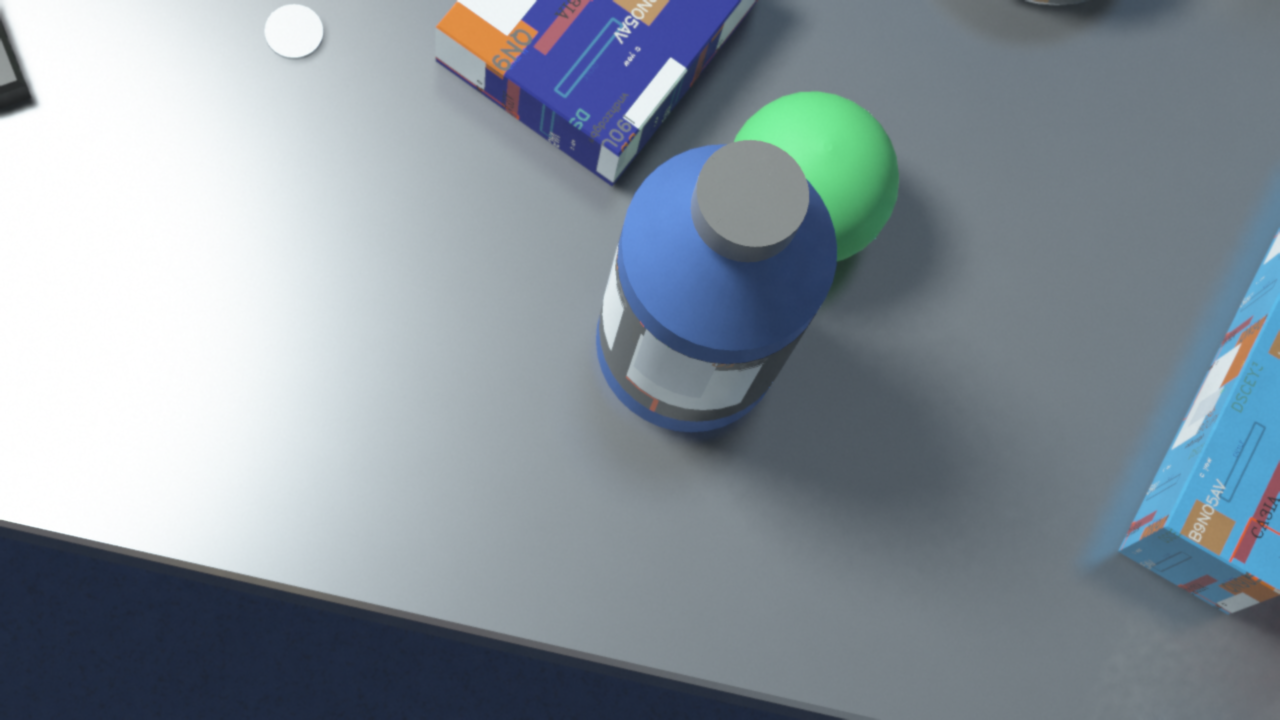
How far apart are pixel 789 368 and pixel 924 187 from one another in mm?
82

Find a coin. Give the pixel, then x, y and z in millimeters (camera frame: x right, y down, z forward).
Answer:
(294,32), at (-117, -111, 671)

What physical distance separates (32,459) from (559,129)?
7.88 inches

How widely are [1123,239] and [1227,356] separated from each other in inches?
2.21

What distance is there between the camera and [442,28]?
64.8 centimetres

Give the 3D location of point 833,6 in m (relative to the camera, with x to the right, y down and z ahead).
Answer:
(0.068, -0.125, 0.696)

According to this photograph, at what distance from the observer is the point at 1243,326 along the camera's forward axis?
657 millimetres

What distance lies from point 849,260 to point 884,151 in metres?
0.053

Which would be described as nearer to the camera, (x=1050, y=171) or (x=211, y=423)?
(x=211, y=423)

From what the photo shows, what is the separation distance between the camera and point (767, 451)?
65.0cm

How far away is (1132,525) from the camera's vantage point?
652mm

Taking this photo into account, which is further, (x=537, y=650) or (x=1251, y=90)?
(x=1251, y=90)

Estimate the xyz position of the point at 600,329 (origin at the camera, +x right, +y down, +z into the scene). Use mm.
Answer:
(-13, -10, 635)

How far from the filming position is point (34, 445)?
2.059 feet

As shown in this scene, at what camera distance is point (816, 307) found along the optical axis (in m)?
0.559

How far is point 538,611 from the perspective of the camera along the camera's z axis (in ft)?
2.063

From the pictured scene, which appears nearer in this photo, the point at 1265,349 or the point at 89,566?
the point at 1265,349

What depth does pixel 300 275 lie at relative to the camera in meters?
0.651
